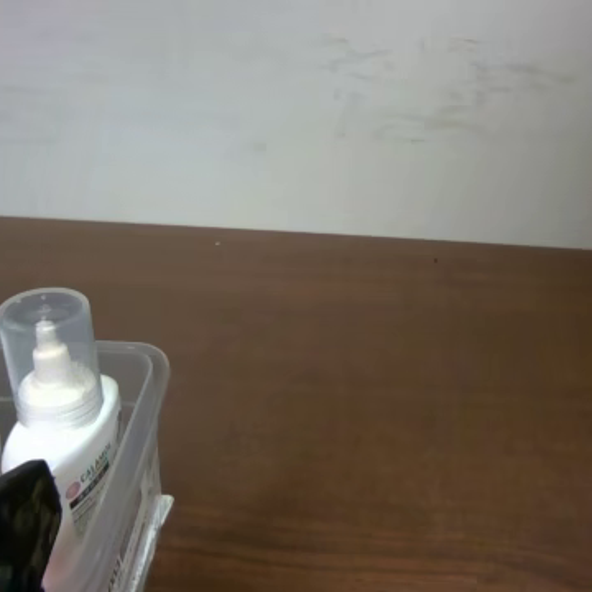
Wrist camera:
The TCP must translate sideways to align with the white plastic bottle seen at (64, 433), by 92 mm left.
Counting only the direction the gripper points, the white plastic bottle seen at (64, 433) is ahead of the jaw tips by 84 mm.
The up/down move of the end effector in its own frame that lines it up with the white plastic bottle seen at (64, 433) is 57 mm down.
